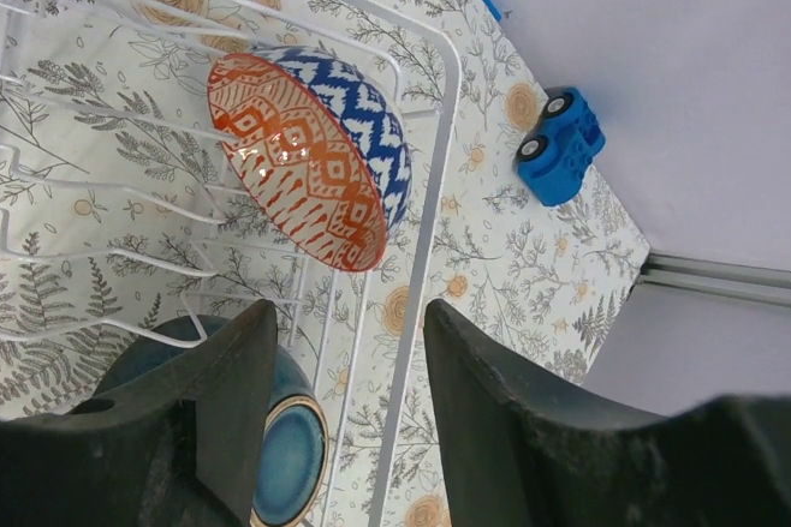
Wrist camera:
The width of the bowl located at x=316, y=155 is 68 millimeters.
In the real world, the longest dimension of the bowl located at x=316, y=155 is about 101 millimeters.
